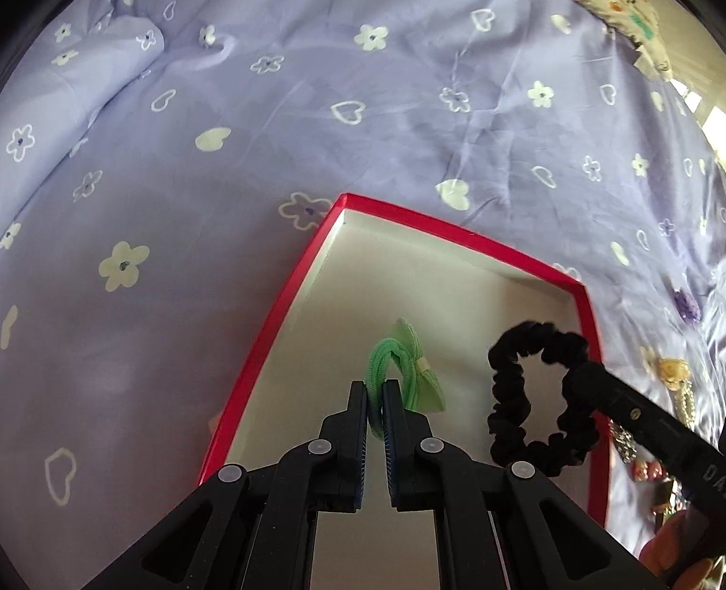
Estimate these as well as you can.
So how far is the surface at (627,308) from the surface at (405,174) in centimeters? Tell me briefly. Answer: Taking depth into account, the surface at (627,308) and the surface at (405,174) are 28.7 cm apart.
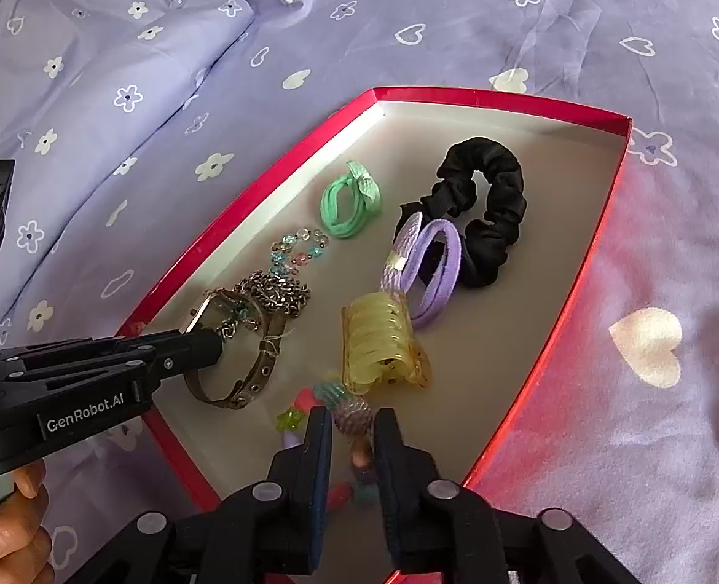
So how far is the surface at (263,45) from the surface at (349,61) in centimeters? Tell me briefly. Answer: Taking depth into account, the surface at (263,45) and the surface at (349,61) are 21.5 cm apart.
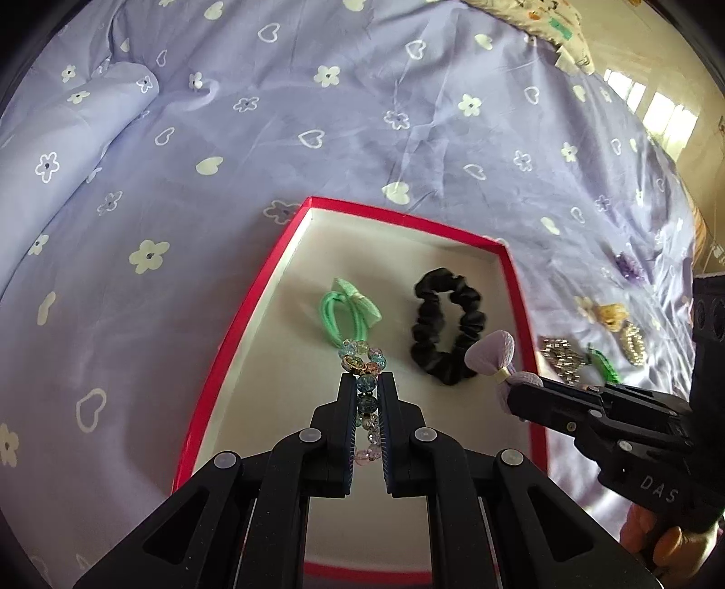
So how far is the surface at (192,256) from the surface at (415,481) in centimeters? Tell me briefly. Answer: Taking depth into account, the surface at (192,256) and the surface at (415,481) are 24.8 cm apart.
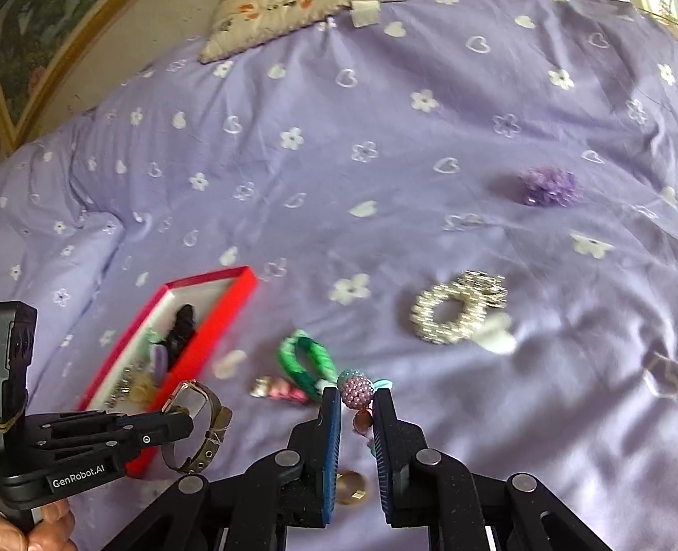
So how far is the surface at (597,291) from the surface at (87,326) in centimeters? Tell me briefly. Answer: Taking depth into account, the surface at (597,291) and the surface at (87,326) are 87.9 cm apart.
